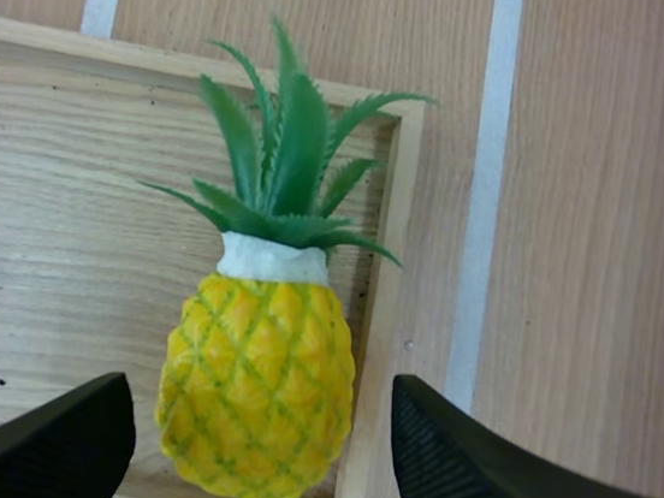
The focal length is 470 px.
Estimate the camera's range to the spot at (454, 449). [m]
Answer:
0.077
Tell me the distance from the viewpoint to the spot at (220, 33). [m]
Answer:
0.188
Which one's further back, the wooden tray at (35, 217) or the yellow pineapple at (258, 384)?
Answer:
wooden tray
distance from the yellow pineapple at (258, 384) to the spot at (366, 450) in m?
Answer:
0.064
I wonder if the spot at (333, 16) is further away from the camera than the spot at (342, 393).
Answer:
yes
what is distance of the spot at (295, 276) to the camera
[m]
Answer:
0.127
how far away is the wooden tray at (35, 217) from the spot at (333, 16)
[m]
Answer:
0.140
